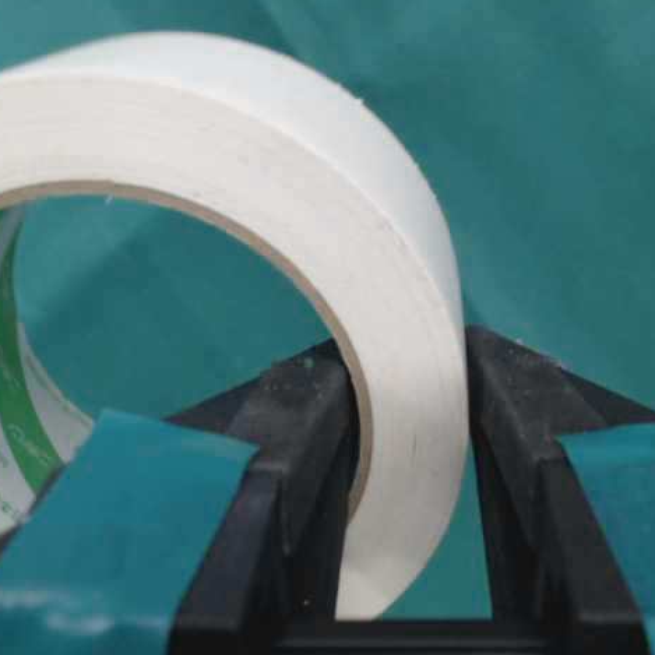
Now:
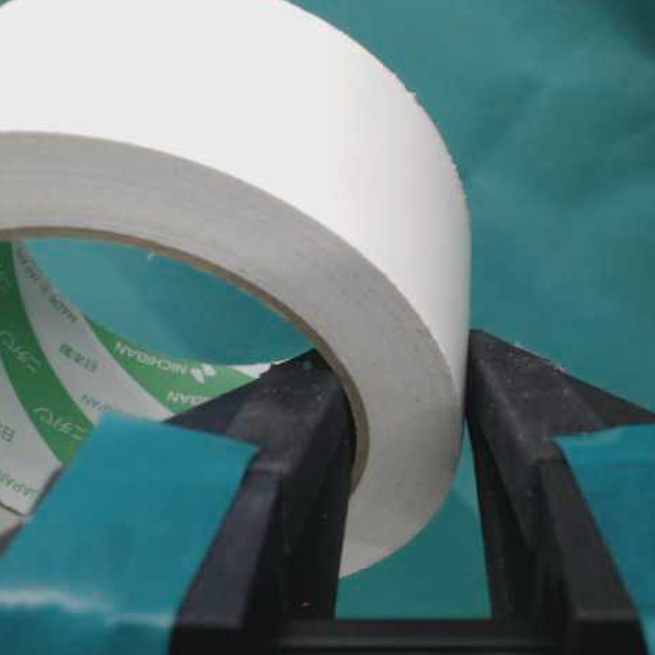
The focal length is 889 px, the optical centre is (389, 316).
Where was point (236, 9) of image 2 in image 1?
out of view
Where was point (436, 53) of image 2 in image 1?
out of view
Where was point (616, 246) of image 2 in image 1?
out of view
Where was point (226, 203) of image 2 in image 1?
moved
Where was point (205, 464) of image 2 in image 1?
on the gripper
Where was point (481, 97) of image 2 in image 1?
out of view
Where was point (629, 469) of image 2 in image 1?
on the gripper
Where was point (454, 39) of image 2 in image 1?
out of view
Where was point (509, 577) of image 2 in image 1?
on the gripper
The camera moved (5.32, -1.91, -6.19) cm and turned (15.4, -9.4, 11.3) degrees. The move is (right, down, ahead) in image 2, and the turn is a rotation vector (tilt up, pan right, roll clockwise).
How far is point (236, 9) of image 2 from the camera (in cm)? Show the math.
Match in image 1: out of view, so can't triangulate
Depth ≈ 12.1 cm
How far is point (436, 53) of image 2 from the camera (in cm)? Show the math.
Match in image 1: out of view, so can't triangulate
Depth ≈ 40.8 cm
